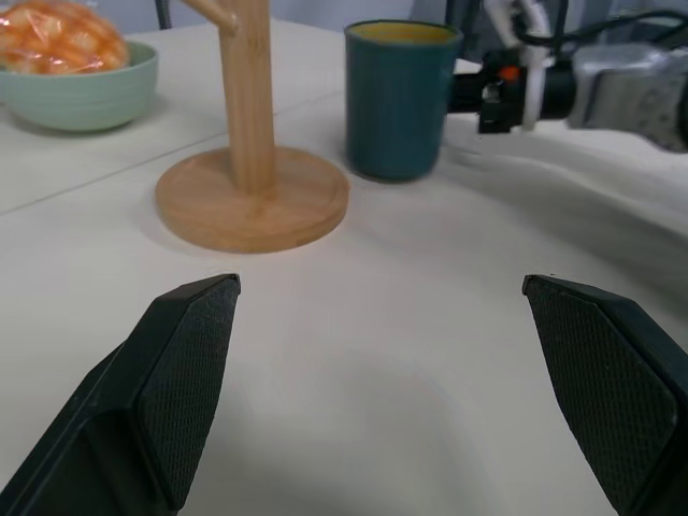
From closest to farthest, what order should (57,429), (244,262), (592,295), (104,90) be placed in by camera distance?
(57,429), (592,295), (244,262), (104,90)

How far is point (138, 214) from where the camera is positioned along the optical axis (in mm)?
271

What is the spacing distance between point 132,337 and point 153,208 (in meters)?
0.234

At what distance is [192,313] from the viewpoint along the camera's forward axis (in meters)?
0.075

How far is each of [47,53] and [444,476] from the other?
0.392m

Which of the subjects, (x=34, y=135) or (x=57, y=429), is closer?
(x=57, y=429)

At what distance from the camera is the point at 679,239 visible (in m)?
0.300

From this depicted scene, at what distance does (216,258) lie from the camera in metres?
0.247

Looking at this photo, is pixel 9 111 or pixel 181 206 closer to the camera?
pixel 181 206

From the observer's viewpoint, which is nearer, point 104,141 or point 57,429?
point 57,429

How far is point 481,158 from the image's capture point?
15.11 inches

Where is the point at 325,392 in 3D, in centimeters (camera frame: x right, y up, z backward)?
(-0.8, -5.7, -18.0)

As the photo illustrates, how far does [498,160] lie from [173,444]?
0.376m

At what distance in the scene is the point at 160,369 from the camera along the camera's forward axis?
6.3 centimetres

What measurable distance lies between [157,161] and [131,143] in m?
0.042

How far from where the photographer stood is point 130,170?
31.5 centimetres

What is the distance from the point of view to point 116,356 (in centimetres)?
6.4

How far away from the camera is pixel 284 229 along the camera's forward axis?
10.14 inches

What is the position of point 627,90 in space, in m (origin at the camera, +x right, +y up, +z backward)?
(0.195, 0.116, -0.288)

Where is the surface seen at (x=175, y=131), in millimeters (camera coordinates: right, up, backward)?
(-149, 113, -373)

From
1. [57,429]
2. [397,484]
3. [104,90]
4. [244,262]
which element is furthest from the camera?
[104,90]

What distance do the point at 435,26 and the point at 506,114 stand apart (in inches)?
3.34
